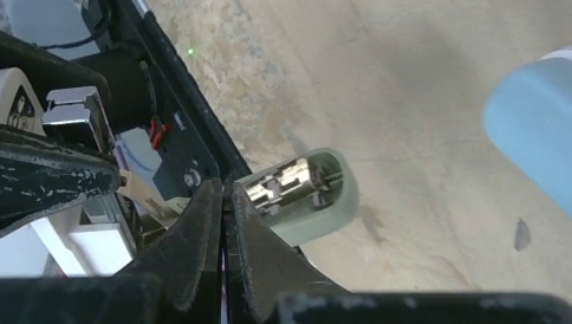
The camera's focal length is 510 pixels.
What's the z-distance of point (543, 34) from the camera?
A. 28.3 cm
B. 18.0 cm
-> B
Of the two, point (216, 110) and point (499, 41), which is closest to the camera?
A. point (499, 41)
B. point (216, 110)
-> A
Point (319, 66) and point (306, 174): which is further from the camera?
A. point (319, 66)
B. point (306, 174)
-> A
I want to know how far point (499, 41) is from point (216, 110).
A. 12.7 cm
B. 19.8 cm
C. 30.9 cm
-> B
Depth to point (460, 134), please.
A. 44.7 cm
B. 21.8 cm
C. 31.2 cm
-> B
